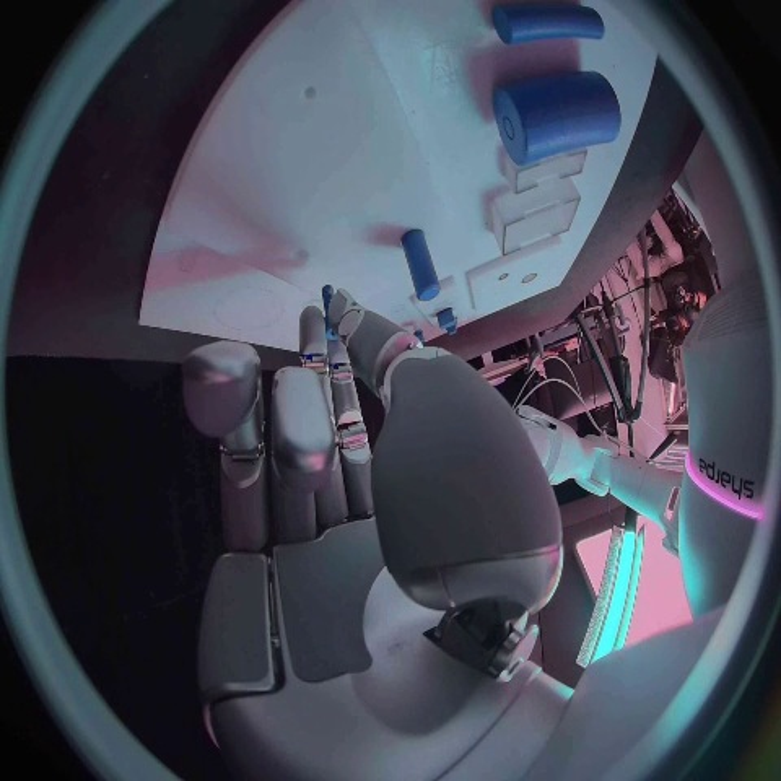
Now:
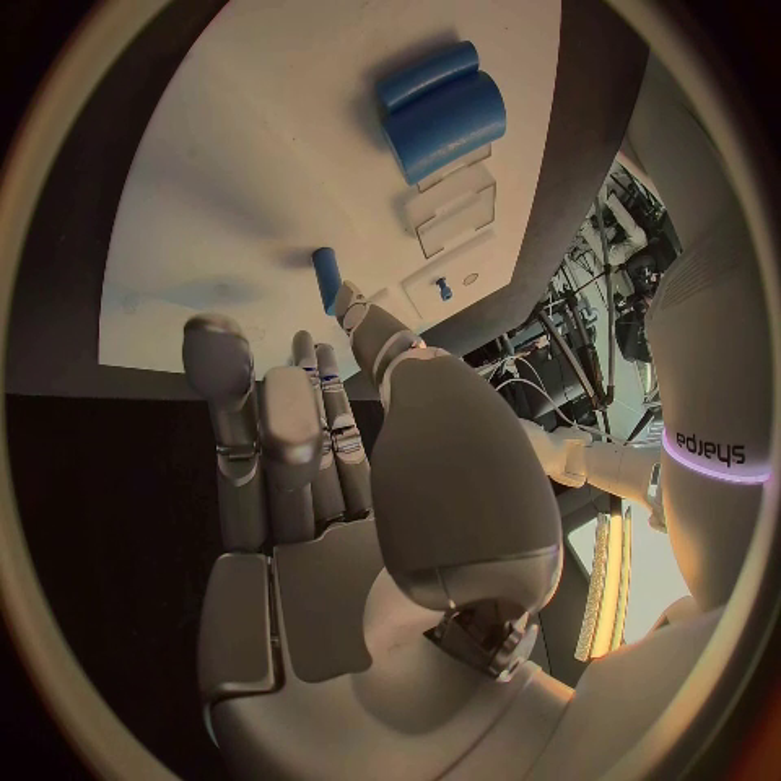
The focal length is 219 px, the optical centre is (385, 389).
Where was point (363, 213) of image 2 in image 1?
[457, 202]
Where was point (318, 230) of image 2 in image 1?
[415, 210]
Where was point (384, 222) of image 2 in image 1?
[472, 213]
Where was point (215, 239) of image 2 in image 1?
[306, 199]
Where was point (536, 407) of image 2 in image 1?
[560, 409]
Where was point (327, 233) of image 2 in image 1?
[422, 216]
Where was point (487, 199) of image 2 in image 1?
[568, 210]
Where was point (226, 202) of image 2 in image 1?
[330, 160]
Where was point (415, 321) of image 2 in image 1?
[467, 311]
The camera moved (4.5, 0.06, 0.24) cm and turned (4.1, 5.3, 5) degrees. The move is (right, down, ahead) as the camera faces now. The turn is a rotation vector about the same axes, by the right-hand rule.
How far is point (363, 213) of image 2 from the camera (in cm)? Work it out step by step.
Match in image 1: (457, 202)
Lens distortion: too large to triangulate
Estimated depth ≈ 13.7 cm
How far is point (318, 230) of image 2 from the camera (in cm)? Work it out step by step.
Match in image 1: (415, 210)
Lens distortion: too large to triangulate
Estimated depth ≈ 13.5 cm
